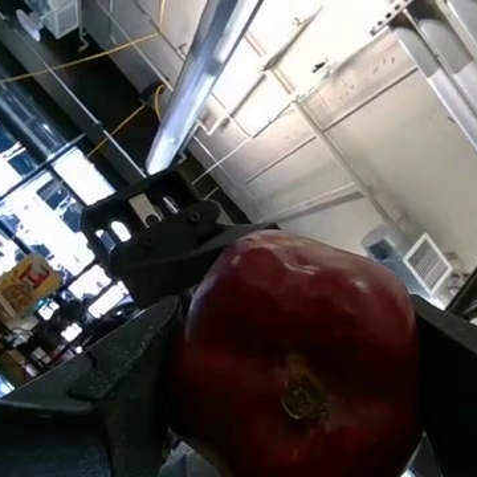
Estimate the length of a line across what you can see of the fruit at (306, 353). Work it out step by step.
Physical size ≈ 4.9 cm
Endpoints: (174, 353), (416, 353)
Apparent size = 416 - 174 = 242 px
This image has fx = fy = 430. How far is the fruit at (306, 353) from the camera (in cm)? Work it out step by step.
Distance = focal length * physical size / apparent size = 430 * 4.9 / 242 = 8.7 cm
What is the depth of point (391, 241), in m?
3.065
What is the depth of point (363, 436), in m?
0.079
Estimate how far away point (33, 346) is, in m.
1.847
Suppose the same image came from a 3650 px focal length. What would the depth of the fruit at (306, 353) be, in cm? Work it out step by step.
Distance = focal length * physical size / apparent size = 3650 * 4.9 / 242 = 73.9 cm
